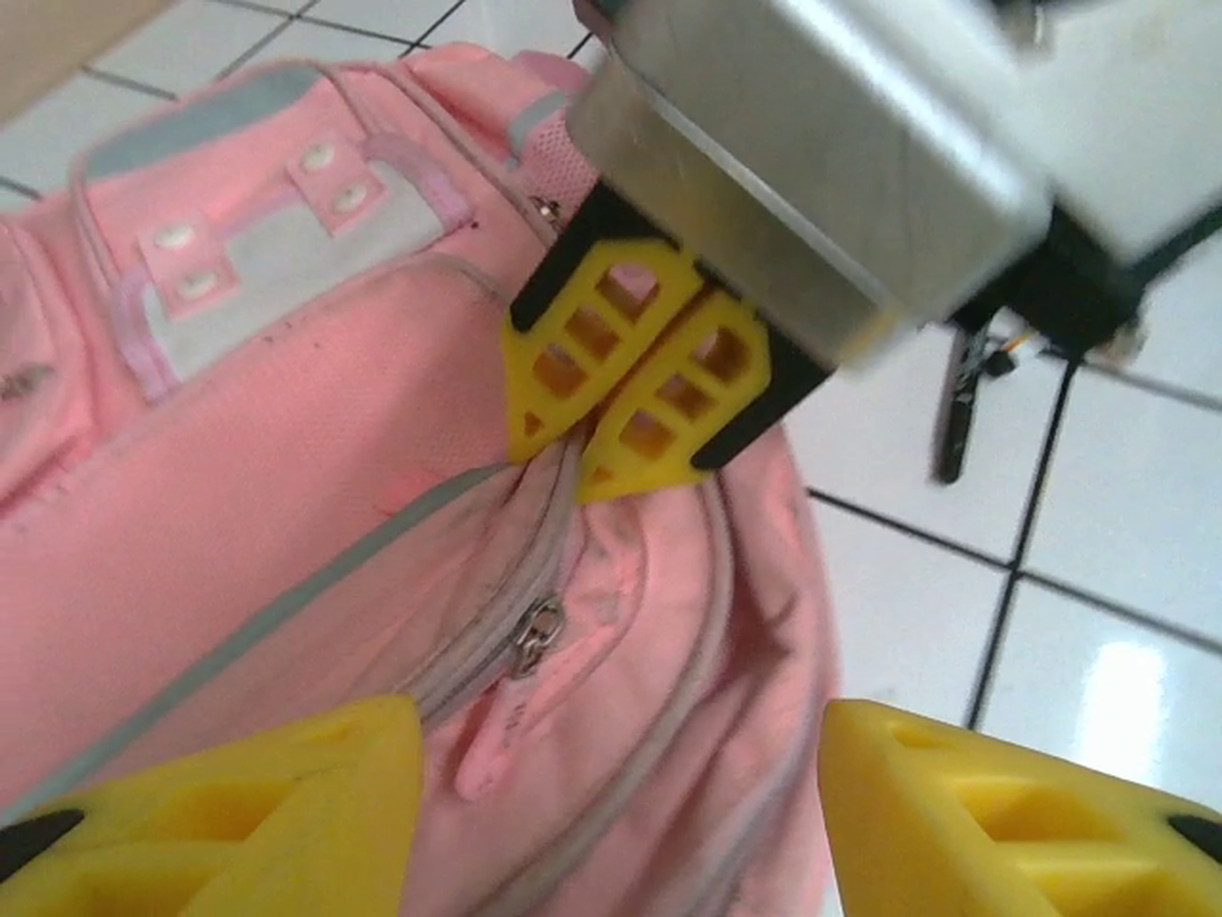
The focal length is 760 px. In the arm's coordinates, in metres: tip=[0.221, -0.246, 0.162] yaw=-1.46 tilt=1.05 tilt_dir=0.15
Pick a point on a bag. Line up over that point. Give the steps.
Bag: at (270, 520)
Going straight down, the gripper lands at: (641, 840)
Gap right in the picture ≈ -0.099 m
Gap up in the picture ≈ 0.077 m
Picture right, in the arm's axes = (cos(yaw), sin(yaw)) = (cos(-1.46), sin(-1.46)) = (0.111, -0.994)
Picture up, in the arm's axes = (-sin(yaw), cos(yaw)) = (0.994, 0.111)
Move = gap right · picture right + gap up · picture up = -0.099 · (0.111, -0.994) + 0.077 · (0.994, 0.111) = (0.066, 0.107) m
Goal = tip + move = (0.221, -0.246) + (0.066, 0.107) = (0.287, -0.139) m
Distance to move = √(0.066² + 0.107²) = 0.126 m
Lined up to begin with (within 0.02 m)? 0.126 ≥ 0.02, so no
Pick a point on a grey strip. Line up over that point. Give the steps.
Grey strip: at (264, 621)
Going straight down, the gripper lands at: (641, 840)
Gap right in the picture ≈ -0.091 m
Gap up in the picture ≈ 0.046 m
Picture right, in the arm's axes = (cos(yaw), sin(yaw)) = (cos(-1.46), sin(-1.46)) = (0.111, -0.994)
Picture up, in the arm's axes = (-sin(yaw), cos(yaw)) = (0.994, 0.111)
Move = gap right · picture right + gap up · picture up = -0.091 · (0.111, -0.994) + 0.046 · (0.994, 0.111) = (0.036, 0.096) m
Goal = tip + move = (0.221, -0.246) + (0.036, 0.096) = (0.257, -0.150) m
Distance to move = √(0.036² + 0.096²) = 0.103 m
Lined up to begin with (within 0.02 m)? 0.103 ≥ 0.02, so no
